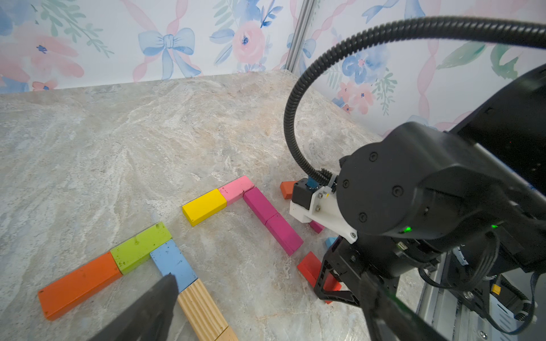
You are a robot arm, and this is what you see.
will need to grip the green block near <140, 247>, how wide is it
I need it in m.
About 0.030 meters

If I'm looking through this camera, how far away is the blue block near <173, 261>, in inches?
About 9.0 inches

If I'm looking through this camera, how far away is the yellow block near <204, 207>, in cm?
About 28.3 centimeters

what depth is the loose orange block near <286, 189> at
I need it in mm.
About 349 millimeters

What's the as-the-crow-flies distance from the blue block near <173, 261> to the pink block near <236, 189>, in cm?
About 13.1 centimeters

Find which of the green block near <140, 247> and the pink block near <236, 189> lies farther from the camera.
The pink block

